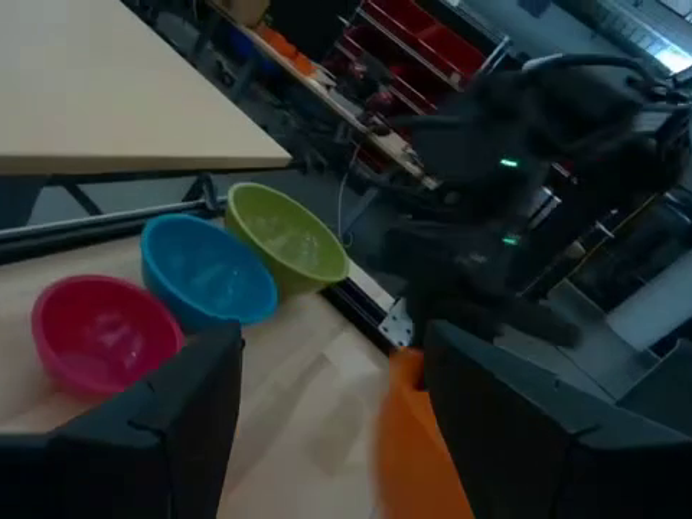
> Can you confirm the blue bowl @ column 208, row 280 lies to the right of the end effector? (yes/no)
no
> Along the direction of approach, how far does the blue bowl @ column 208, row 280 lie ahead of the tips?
roughly 15.1 inches
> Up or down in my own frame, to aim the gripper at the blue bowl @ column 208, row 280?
down
